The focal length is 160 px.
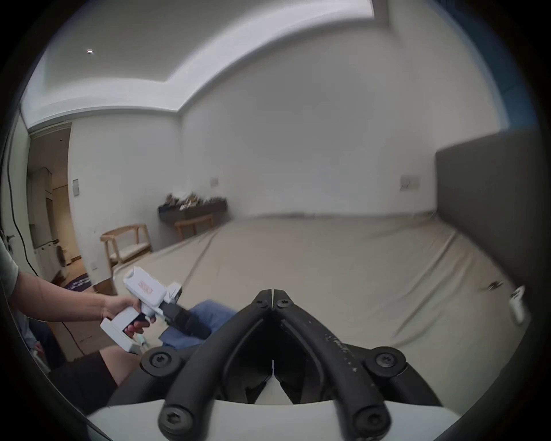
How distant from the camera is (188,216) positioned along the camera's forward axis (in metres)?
1.596

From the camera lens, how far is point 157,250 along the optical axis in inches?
80.02

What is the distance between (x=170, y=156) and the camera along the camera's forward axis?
2164mm

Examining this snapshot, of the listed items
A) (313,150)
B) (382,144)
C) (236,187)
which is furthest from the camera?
(236,187)

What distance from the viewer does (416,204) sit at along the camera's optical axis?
3.294 feet

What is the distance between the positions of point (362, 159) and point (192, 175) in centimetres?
234.0

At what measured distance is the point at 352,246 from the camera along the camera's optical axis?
742 mm

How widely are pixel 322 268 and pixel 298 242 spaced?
31.8 cm

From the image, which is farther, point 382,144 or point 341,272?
point 382,144

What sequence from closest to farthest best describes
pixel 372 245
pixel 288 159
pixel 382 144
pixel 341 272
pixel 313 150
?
pixel 341 272 < pixel 372 245 < pixel 382 144 < pixel 313 150 < pixel 288 159

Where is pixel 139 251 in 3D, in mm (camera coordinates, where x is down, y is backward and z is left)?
(346, -1382, 1529)

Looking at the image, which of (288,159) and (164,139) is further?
(164,139)

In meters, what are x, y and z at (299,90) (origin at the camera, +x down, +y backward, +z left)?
(-1.237, -1.219, -0.226)

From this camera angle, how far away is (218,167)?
1.975 metres

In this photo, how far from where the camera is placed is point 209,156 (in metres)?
2.024

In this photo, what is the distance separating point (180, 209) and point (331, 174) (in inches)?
62.27

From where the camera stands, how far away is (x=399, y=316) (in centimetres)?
28.4

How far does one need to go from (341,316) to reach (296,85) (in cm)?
177.6

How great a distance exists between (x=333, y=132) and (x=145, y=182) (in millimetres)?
2503

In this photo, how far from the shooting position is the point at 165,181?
7.008 feet

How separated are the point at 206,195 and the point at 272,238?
5.364 feet

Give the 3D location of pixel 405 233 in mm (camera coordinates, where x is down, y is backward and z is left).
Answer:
(74, -738, -740)

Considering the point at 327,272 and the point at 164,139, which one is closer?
the point at 327,272
